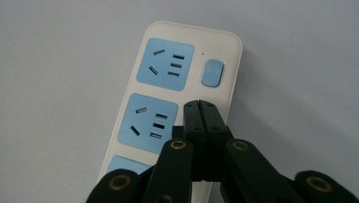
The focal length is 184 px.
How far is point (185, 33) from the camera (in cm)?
12.6
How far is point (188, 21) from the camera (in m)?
0.16
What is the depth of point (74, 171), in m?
0.15
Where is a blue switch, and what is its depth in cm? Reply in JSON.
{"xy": [212, 73], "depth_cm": 11.8}
